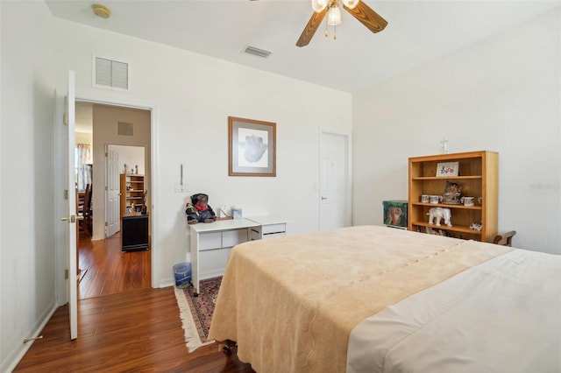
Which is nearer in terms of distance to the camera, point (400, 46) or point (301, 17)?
point (301, 17)

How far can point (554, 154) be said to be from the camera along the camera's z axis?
2.19 meters

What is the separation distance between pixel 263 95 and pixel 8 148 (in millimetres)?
2621

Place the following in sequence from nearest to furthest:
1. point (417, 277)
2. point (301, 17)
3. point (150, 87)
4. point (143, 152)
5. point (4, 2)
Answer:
1. point (417, 277)
2. point (4, 2)
3. point (301, 17)
4. point (150, 87)
5. point (143, 152)

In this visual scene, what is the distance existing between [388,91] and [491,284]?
3363 mm

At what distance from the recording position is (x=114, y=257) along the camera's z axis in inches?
148

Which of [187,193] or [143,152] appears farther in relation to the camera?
[143,152]

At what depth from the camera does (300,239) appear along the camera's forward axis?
5.68ft

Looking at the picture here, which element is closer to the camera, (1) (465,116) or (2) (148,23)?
(2) (148,23)

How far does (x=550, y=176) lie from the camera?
221cm

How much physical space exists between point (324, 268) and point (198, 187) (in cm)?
219

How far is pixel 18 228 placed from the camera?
162cm

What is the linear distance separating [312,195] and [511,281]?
289 centimetres

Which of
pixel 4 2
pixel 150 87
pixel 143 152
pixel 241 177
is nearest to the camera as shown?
pixel 4 2

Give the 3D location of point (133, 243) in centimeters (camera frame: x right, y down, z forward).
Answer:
(-255, 100, 411)

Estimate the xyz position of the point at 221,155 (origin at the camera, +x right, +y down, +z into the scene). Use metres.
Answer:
(-0.77, -0.41, 3.08)

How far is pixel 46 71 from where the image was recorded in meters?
2.08

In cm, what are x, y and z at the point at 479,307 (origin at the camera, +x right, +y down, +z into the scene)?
(64, 39, 76)

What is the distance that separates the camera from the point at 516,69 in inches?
94.5

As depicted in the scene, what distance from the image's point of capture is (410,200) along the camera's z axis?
302 centimetres

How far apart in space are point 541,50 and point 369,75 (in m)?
1.75

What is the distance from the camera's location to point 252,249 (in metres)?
1.47

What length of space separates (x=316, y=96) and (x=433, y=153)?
75.2 inches
